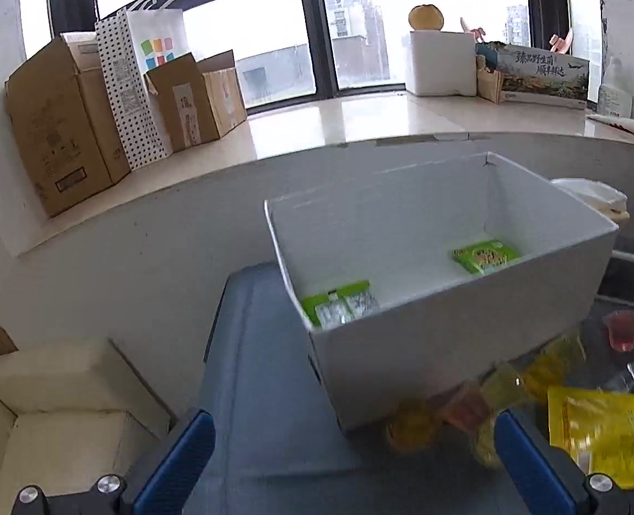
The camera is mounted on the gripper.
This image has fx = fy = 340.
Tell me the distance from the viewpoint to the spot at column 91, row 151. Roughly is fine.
58 centimeters.
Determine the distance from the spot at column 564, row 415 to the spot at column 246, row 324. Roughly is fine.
34 centimeters.
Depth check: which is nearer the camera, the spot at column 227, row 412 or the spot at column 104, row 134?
The spot at column 227, row 412.
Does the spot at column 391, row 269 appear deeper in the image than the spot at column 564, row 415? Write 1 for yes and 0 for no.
1
